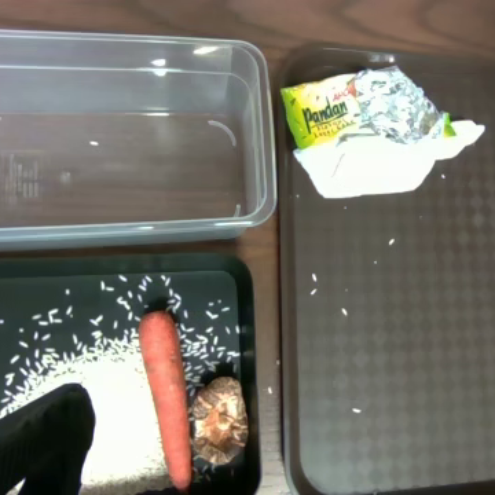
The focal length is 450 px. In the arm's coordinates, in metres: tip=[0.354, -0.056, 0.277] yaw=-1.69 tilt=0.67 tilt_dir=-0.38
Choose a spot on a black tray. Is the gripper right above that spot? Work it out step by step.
Black tray: at (211, 277)
Where the gripper would land: (231, 351)
Offset right in the image ≈ -0.019 m
Offset up in the image ≈ 0.061 m
Image right, in the arm's axes = (cos(yaw), sin(yaw)) = (cos(-1.69), sin(-1.69)) = (-0.119, -0.993)
Image up, in the arm's axes = (-sin(yaw), cos(yaw)) = (0.993, -0.119)
Move = offset right · image right + offset up · image up = -0.019 · (-0.119, -0.993) + 0.061 · (0.993, -0.119) = (0.063, 0.012) m
Target = tip + move = (0.354, -0.056) + (0.063, 0.012) = (0.417, -0.044) m
Length of the move = √(0.063² + 0.012²) = 0.064 m
Lined up (within 0.02 m)? 0.064 ≥ 0.02, so no
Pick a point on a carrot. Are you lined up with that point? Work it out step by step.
Carrot: at (158, 337)
Where the gripper would land: (231, 351)
Offset right in the image ≈ -0.056 m
Offset up in the image ≈ 0.011 m
Image right, in the arm's axes = (cos(yaw), sin(yaw)) = (cos(-1.69), sin(-1.69)) = (-0.119, -0.993)
Image up, in the arm's axes = (-sin(yaw), cos(yaw)) = (0.993, -0.119)
Move = offset right · image right + offset up · image up = -0.056 · (-0.119, -0.993) + 0.011 · (0.993, -0.119) = (0.018, 0.054) m
Target = tip + move = (0.354, -0.056) + (0.018, 0.054) = (0.372, -0.002) m
Length of the move = √(0.018² + 0.054²) = 0.057 m
Lined up (within 0.02 m)? 0.057 ≥ 0.02, so no
